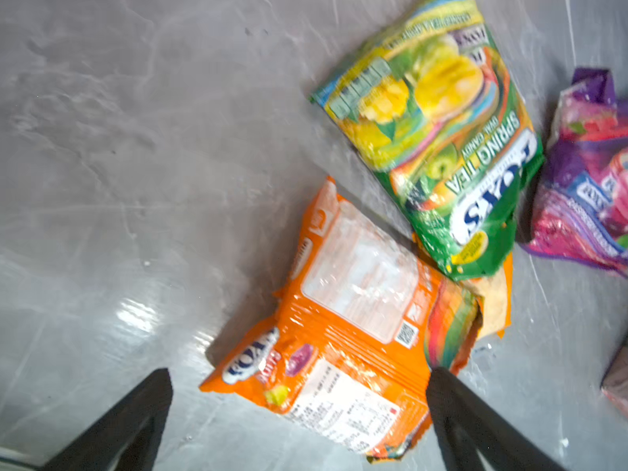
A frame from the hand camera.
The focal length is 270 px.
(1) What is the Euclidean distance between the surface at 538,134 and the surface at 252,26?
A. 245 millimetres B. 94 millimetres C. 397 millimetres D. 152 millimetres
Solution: A.
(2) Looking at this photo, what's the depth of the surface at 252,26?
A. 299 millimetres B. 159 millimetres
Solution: B.
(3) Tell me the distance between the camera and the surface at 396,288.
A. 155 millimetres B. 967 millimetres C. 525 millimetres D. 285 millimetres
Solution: A.
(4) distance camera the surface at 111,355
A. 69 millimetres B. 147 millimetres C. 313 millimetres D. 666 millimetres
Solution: B.
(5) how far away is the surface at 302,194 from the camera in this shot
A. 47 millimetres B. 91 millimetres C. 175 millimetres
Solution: C.
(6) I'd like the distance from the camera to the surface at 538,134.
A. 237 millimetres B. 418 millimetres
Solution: A.
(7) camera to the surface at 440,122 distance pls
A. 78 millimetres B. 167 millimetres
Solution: B.
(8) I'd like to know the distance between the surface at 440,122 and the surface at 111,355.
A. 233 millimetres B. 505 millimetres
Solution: A.
